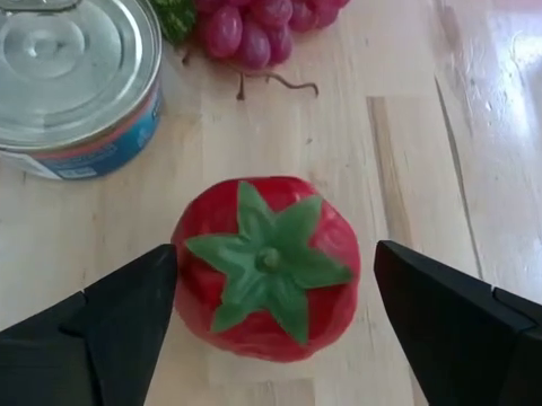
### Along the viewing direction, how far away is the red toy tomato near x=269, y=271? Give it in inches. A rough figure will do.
4 inches

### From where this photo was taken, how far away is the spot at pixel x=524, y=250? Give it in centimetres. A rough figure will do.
19 centimetres

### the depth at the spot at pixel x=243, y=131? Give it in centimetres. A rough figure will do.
18 centimetres

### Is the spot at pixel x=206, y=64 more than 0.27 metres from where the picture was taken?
no

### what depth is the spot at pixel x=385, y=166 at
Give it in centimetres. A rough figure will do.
19 centimetres

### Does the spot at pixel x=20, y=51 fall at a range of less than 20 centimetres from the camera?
yes

